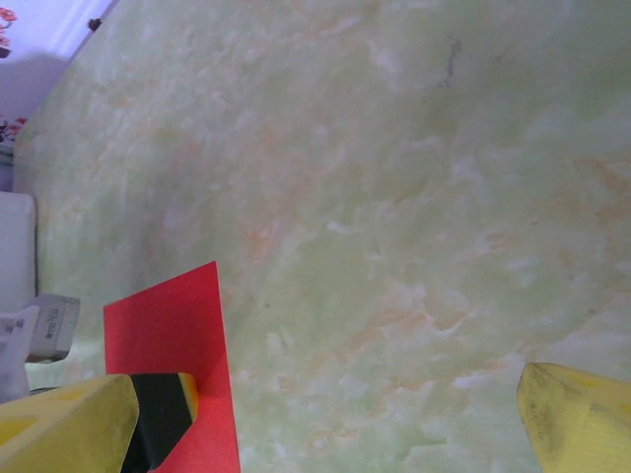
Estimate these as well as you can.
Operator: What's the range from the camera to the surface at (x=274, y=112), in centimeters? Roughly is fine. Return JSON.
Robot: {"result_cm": 28}
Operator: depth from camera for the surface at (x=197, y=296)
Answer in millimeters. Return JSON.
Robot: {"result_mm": 311}
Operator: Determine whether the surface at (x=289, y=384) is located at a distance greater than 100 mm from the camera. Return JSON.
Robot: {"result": true}
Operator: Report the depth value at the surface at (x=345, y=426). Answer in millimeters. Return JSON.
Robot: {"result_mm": 216}
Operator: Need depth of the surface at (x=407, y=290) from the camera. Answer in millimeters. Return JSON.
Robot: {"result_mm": 201}
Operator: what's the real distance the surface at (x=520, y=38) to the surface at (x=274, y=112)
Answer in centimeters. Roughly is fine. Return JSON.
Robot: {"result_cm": 16}
